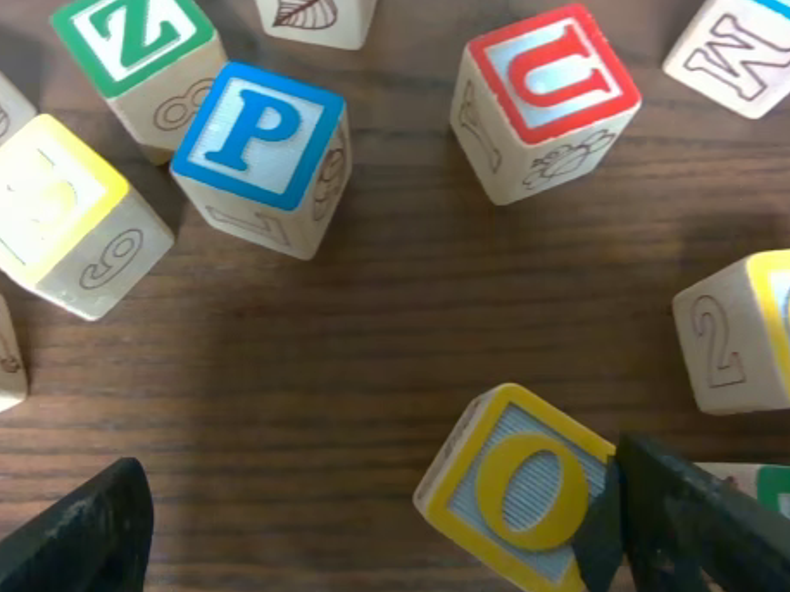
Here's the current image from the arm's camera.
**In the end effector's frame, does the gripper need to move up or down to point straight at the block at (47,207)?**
up

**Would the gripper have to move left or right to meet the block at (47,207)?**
left

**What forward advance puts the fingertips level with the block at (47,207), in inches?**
about 1.6 inches

